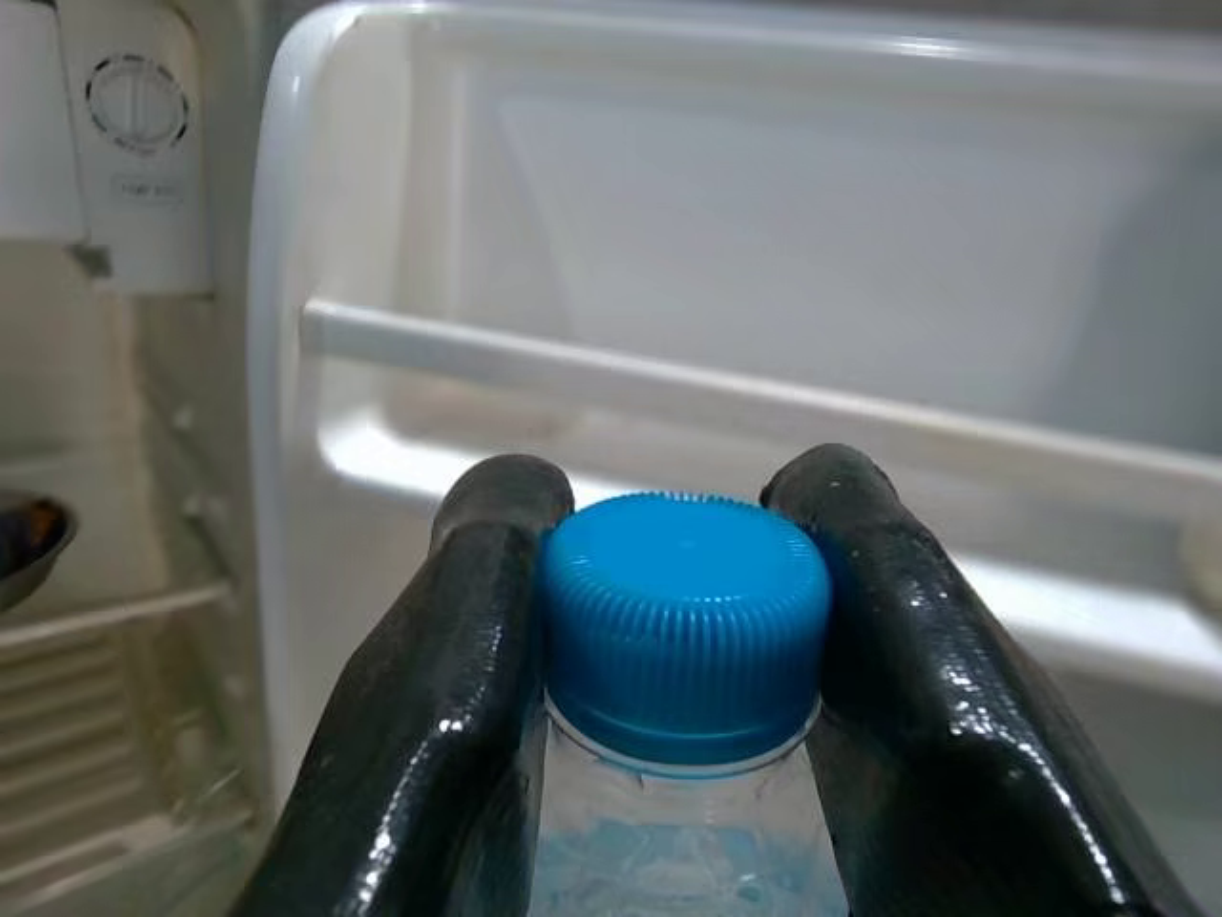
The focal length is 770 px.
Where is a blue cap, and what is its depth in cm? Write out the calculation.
Location: (684, 602)
Edge pixels: (547, 622), (823, 637)
Size in the image = √((823 − 547)² + (637 − 622)²) = 276 px
True size ≈ 2.5 cm
Distance from the camera = focal length × true size ÷ size in the image = 770 × 2.5 ÷ 276 = 7.0 cm
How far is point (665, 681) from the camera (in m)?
0.066
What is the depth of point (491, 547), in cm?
7.2
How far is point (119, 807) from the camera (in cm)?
50.6
